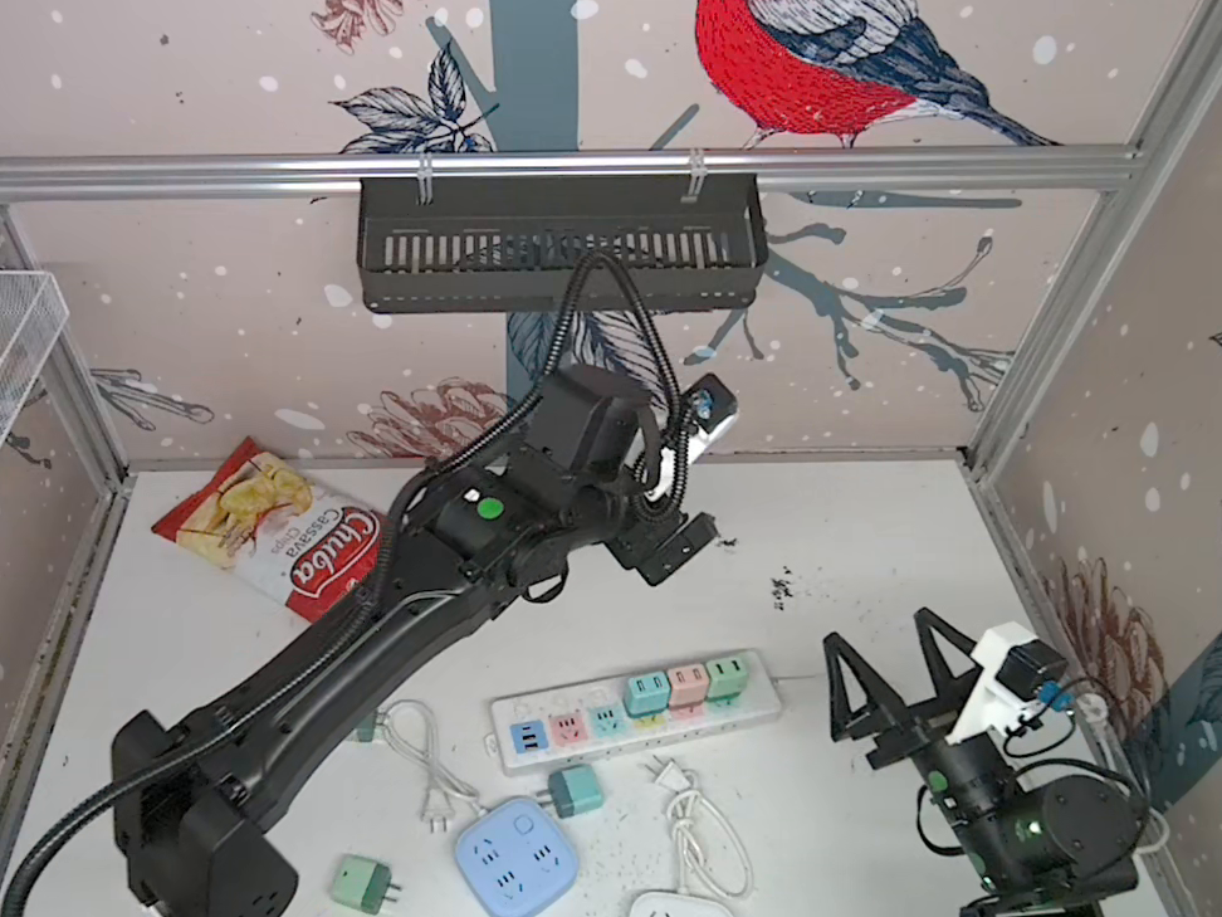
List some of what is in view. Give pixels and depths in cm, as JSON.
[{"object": "pink plug adapter", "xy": [689, 683], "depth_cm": 93.6}, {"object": "white cable of blue cube", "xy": [430, 766], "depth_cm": 94.8}, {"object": "blue square socket cube", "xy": [518, 861], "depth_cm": 86.3}]
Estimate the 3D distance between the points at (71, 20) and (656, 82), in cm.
56.2
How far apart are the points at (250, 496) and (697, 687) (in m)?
0.589
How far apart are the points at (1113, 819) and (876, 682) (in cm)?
15.9
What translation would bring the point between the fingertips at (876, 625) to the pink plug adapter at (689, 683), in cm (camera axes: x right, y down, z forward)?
-10.6, 7.9, 20.9
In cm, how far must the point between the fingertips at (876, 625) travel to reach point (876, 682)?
8.2
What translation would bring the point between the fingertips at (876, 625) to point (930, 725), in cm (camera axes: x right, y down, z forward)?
0.3, 6.2, -8.4
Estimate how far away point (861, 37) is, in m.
0.877
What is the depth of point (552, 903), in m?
0.850
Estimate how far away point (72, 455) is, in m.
1.202
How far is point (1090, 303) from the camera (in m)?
1.049
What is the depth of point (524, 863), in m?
0.860
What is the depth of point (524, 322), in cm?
112.1
